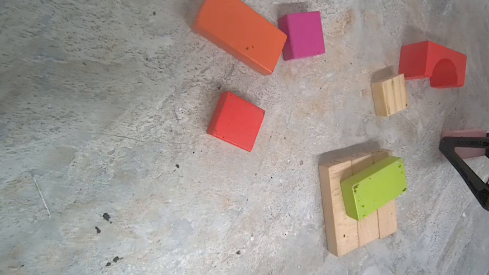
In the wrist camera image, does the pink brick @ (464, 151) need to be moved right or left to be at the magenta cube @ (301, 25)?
Left

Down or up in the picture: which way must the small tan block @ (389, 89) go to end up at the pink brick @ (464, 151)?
Down

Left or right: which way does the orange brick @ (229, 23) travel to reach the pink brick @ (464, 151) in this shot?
Right

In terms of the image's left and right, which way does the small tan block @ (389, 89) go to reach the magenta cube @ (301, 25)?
Left

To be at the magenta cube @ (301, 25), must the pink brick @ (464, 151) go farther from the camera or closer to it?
Closer

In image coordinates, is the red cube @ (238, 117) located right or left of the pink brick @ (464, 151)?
Left

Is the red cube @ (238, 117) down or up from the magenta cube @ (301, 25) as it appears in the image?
Down

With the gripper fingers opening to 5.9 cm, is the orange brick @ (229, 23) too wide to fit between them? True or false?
False

